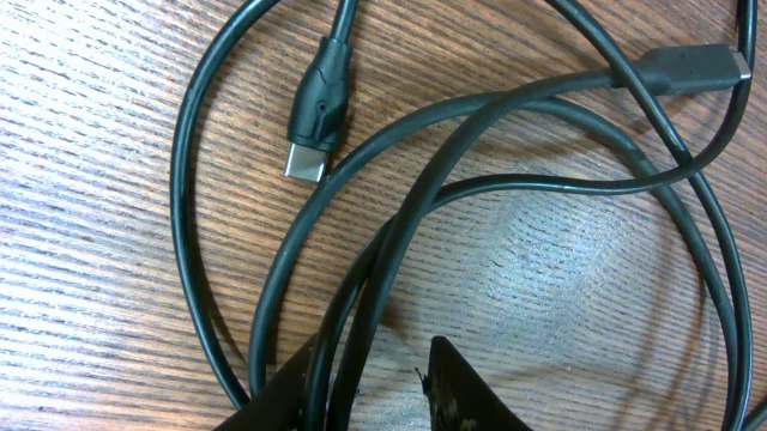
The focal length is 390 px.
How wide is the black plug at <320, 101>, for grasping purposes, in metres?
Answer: about 0.01m
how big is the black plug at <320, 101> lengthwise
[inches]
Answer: about 1in
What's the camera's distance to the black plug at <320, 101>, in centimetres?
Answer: about 8cm
